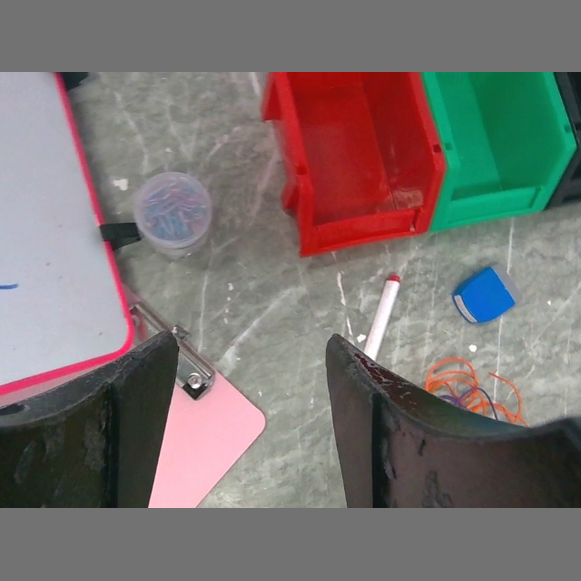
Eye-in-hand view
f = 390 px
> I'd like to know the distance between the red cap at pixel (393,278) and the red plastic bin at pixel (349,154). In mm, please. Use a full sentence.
Going straight from the red cap at pixel (393,278) to the red plastic bin at pixel (349,154) covers 129 mm.
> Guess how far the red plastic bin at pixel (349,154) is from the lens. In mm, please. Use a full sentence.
The depth of the red plastic bin at pixel (349,154) is 384 mm.
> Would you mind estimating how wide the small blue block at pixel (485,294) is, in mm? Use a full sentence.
A grasp on the small blue block at pixel (485,294) requires a jaw opening of about 57 mm.
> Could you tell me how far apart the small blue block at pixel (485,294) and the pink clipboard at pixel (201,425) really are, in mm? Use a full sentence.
The segment joining the small blue block at pixel (485,294) and the pink clipboard at pixel (201,425) has a length of 283 mm.
